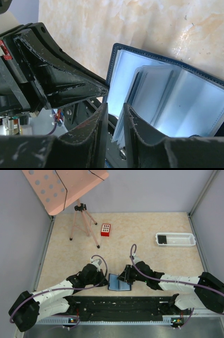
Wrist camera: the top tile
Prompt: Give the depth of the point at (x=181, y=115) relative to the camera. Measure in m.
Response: 0.169 metres

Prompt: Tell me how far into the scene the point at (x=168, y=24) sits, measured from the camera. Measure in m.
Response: 0.180 metres

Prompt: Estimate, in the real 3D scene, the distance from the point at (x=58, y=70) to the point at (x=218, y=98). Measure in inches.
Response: 6.7 inches

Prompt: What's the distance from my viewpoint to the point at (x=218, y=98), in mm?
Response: 140 millimetres

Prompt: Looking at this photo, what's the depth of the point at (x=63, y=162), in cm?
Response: 3.5 centimetres

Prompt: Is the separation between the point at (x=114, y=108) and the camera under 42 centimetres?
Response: yes

